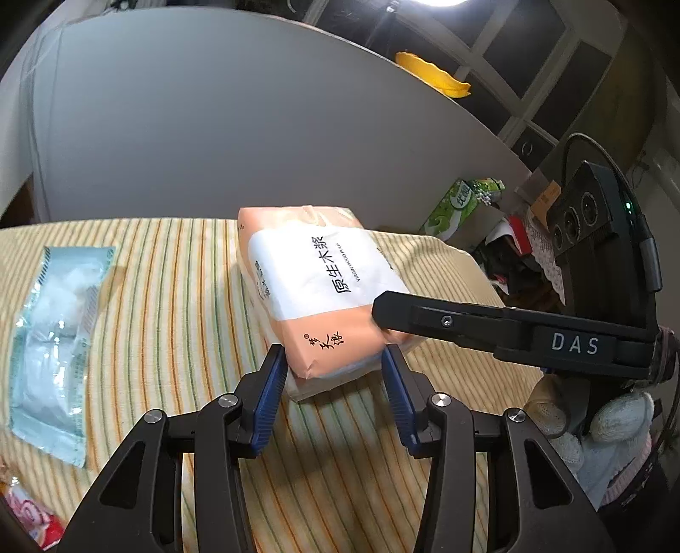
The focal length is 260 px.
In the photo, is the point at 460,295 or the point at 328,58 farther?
the point at 328,58

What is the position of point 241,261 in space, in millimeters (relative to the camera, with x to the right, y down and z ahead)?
(-57, -12, 150)

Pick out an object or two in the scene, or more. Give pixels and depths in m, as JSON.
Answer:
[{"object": "striped cloth", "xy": [170, 306], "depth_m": 0.129}, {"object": "tissue pack", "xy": [314, 293], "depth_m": 0.117}]

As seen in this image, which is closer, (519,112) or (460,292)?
(460,292)

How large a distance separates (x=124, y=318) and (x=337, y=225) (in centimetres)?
13.9

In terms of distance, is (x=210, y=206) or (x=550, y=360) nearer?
(x=550, y=360)

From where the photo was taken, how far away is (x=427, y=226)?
83.1cm

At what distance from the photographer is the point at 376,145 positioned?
0.53m

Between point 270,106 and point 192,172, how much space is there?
0.20m

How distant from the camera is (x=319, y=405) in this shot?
0.434 ft

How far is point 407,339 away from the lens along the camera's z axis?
12.4 centimetres

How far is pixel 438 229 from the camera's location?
0.80 m

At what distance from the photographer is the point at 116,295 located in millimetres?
115

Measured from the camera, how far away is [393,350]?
10.6cm

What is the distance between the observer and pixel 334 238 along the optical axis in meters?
0.14

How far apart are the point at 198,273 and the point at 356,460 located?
0.479ft

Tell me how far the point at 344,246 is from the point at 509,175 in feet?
2.98

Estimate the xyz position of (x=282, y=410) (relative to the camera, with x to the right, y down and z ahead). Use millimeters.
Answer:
(-28, 67, 123)
